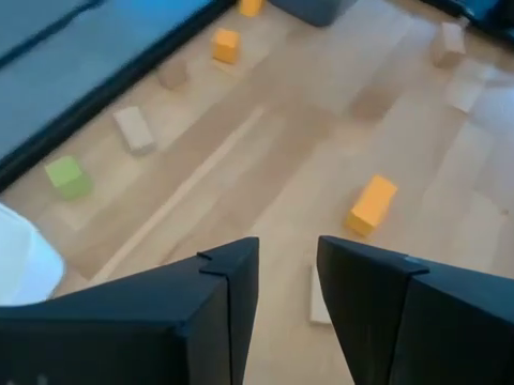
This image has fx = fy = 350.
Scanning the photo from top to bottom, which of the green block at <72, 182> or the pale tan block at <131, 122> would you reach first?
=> the pale tan block
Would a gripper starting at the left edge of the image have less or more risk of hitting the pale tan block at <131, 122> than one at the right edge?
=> more
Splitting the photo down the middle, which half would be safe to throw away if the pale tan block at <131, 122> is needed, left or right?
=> right
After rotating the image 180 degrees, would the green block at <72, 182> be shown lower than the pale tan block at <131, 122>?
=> no
